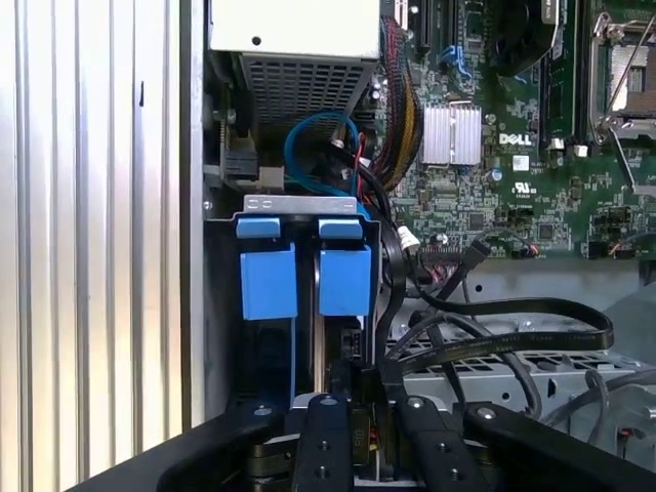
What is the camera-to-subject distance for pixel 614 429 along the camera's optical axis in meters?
0.201

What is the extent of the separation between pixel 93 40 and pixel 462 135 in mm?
279

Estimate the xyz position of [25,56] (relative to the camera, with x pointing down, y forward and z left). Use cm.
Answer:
(-13.9, 28.8, 21.8)

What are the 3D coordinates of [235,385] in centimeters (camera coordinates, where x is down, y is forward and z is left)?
(8.3, 24.9, 5.8)

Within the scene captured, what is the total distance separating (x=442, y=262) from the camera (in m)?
0.301

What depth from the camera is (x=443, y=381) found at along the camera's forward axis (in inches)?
8.93

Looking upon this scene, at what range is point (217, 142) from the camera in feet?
0.541

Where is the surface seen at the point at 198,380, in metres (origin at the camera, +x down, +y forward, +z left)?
(0.047, 0.144, 0.047)

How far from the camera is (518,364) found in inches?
9.15

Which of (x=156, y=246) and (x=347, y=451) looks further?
(x=156, y=246)

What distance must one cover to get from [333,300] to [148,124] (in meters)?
0.226

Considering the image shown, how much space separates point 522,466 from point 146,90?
32.3 cm

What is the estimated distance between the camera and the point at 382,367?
14.9 cm

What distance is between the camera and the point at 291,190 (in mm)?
220

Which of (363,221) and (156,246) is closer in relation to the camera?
(363,221)

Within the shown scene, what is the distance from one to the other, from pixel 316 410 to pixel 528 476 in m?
0.053

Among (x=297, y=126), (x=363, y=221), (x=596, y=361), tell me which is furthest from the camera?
(x=596, y=361)

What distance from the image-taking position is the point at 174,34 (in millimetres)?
301

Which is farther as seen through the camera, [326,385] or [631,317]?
[631,317]

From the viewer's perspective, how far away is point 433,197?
0.303 metres

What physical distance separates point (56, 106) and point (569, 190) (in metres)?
0.392

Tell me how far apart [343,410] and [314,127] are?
161mm

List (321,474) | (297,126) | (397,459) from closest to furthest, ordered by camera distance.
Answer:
(321,474) < (397,459) < (297,126)
